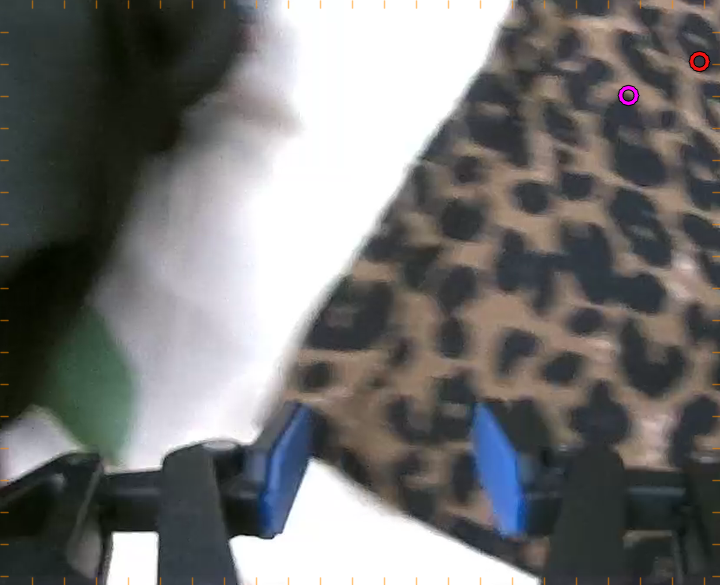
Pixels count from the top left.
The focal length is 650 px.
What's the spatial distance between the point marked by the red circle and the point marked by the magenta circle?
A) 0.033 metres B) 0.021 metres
A) 0.033 metres
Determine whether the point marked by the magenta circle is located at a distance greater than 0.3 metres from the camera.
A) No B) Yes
A) No
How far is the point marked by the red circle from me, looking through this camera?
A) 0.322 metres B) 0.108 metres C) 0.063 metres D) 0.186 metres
D) 0.186 metres
